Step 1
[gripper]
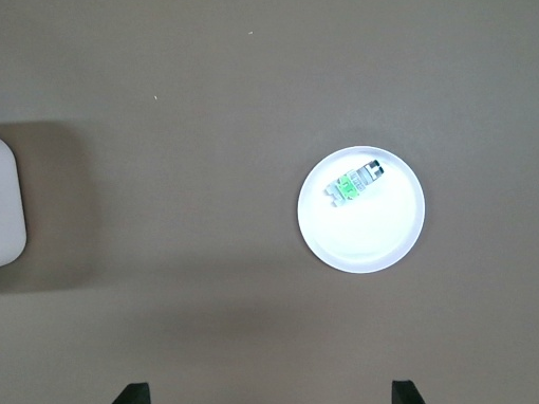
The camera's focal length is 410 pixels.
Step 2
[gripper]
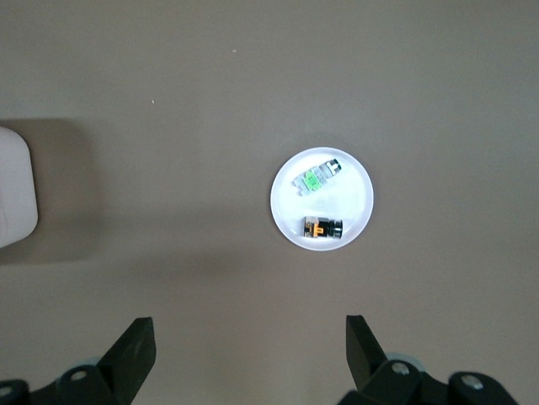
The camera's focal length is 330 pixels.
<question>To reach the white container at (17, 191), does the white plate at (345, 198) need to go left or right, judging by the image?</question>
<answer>left</answer>
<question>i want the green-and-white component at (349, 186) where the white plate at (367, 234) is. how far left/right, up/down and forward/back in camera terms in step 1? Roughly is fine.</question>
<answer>right: 3 cm, down: 7 cm, forward: 3 cm</answer>
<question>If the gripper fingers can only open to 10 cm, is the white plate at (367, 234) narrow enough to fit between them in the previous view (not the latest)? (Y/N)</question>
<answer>N</answer>
